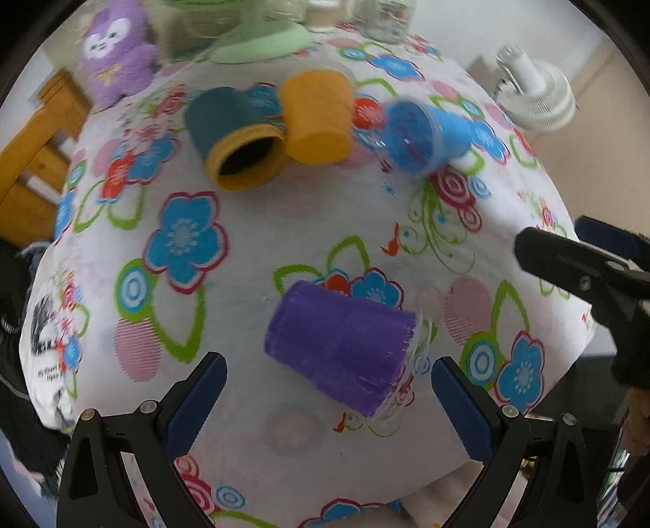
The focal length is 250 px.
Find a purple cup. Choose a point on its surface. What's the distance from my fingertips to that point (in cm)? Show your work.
Where the fingertips would meet: at (326, 348), depth ≈ 13.1 cm
Purple cup: at (341, 349), depth ≈ 12.0 cm
Ahead = object depth − fingertip depth = 12.0 − 13.1 = -1.1 cm
Right of the fingertips ≈ 0.8 cm
Down from the fingertips ≈ -0.2 cm
Total distance = √(ahead² + right² + down²) = √((-1.1)² + 0.8² + (-0.2)²) = 1.4 cm
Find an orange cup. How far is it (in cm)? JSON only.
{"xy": [319, 114], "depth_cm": 16.1}
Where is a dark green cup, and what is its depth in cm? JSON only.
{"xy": [232, 138], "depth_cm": 14.7}
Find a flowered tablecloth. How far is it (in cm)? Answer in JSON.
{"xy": [244, 244], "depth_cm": 19.1}
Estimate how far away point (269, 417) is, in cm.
16.5
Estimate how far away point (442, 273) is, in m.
0.198
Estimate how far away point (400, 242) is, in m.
0.201
